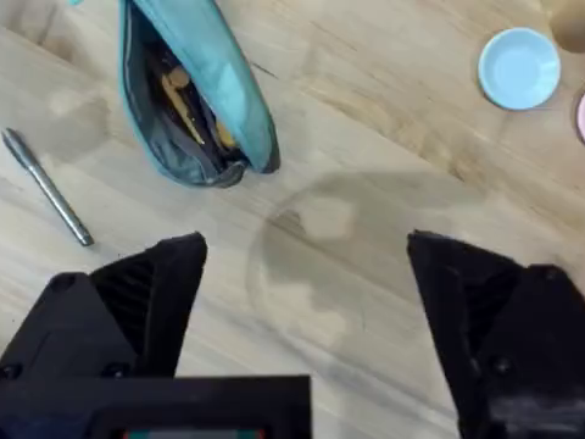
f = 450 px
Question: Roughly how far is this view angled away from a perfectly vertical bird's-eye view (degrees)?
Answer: 5

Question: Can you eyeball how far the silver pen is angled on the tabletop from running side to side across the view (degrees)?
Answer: 55

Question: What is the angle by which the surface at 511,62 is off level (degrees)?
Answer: 1

